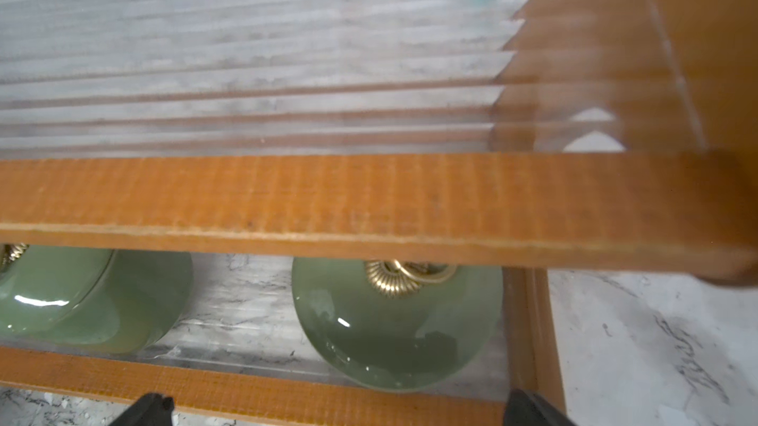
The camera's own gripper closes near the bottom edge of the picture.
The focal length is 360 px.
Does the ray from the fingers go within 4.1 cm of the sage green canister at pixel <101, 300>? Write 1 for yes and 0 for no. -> 0
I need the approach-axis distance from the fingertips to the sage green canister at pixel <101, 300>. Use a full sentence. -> The sage green canister at pixel <101, 300> lies ahead of the gripper tips, along the gripper axis, by 6.2 cm.
